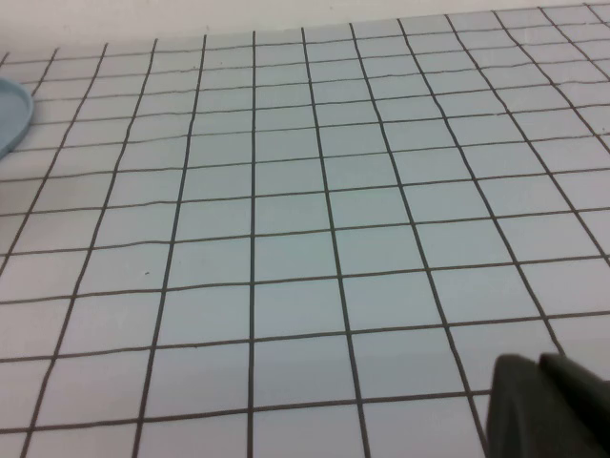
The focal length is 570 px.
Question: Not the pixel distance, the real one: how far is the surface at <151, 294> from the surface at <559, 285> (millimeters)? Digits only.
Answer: 213

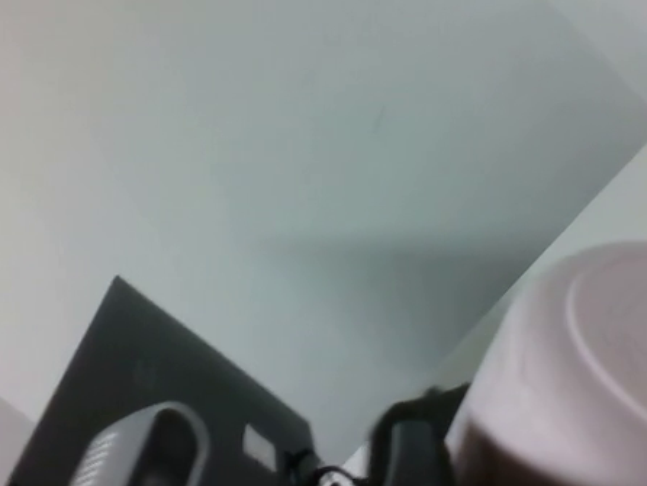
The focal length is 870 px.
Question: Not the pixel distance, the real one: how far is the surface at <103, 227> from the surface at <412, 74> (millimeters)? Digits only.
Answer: 465

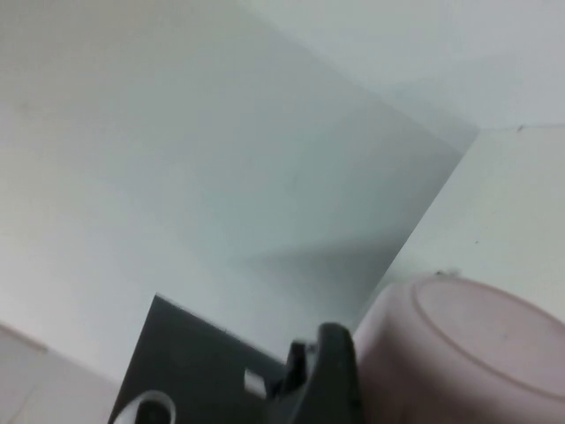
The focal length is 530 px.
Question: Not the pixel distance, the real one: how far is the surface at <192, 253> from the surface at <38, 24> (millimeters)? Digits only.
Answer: 547

